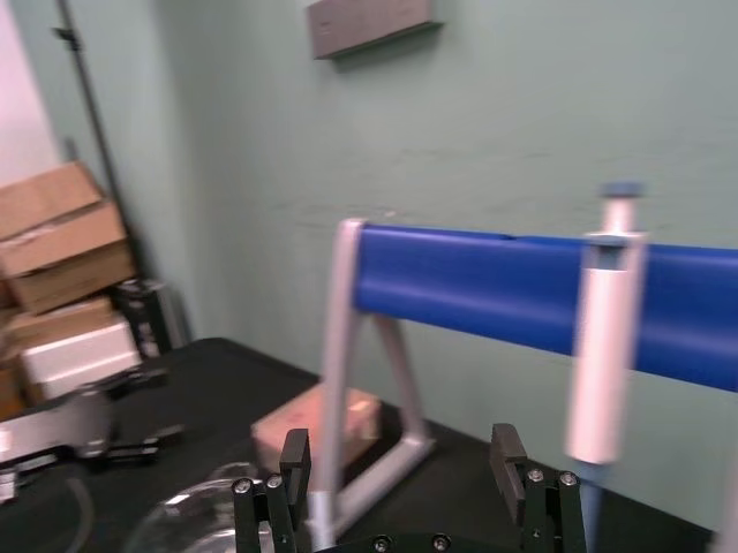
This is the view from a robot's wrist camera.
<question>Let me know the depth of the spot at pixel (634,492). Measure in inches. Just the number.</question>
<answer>27.0</answer>
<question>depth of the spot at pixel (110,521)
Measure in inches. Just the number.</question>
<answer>17.8</answer>
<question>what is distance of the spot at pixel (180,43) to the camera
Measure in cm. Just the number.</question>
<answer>115.5</answer>
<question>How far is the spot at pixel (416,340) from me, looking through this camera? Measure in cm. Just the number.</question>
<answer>90.2</answer>
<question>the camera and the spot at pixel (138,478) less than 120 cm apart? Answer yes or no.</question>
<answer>Yes.</answer>
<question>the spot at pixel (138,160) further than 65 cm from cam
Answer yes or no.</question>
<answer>Yes.</answer>
